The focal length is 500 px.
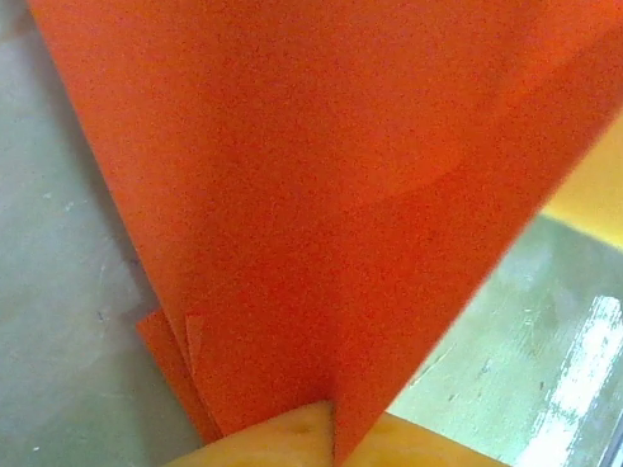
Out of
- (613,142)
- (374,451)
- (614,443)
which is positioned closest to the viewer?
(613,142)

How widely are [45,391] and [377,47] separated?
70 millimetres

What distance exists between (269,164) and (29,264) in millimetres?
36

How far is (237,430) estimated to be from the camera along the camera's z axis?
8.2 cm

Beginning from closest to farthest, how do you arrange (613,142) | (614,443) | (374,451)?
(613,142), (374,451), (614,443)

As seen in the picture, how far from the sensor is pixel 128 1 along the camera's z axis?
2.46 inches

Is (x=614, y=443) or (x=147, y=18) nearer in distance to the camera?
(x=147, y=18)

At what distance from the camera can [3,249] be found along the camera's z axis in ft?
0.196

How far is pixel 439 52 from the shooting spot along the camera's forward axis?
8.6 cm

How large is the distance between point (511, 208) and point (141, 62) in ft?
0.167

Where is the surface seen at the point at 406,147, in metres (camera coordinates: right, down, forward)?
(0.017, -0.015, 0.087)

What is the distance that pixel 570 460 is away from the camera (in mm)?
169

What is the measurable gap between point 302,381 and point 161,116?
0.161 ft

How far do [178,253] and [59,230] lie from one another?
0.016 metres

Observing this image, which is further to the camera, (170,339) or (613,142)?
(170,339)

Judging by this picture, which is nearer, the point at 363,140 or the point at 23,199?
the point at 23,199

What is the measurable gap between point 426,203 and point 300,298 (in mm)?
27

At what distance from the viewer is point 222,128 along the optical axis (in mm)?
73

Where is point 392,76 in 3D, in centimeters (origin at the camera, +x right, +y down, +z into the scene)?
(1.4, -2.6, 8.4)

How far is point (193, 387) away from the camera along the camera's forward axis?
3.02 inches

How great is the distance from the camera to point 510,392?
0.137 meters

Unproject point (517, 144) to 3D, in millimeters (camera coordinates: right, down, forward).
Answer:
(26, -11, 62)

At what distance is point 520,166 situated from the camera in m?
0.061
